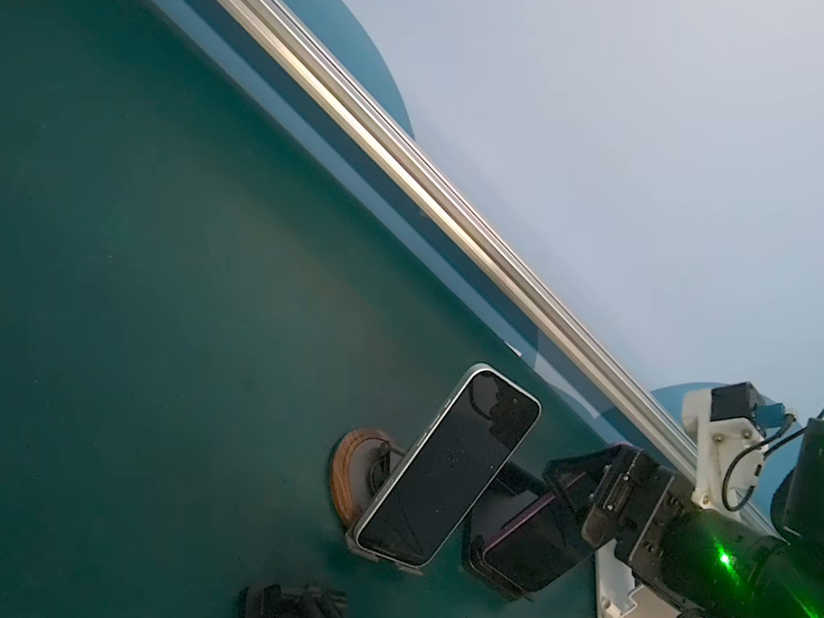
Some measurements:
Give me a length estimate for the phone at pixel 463,449.
Answer:
145 millimetres.
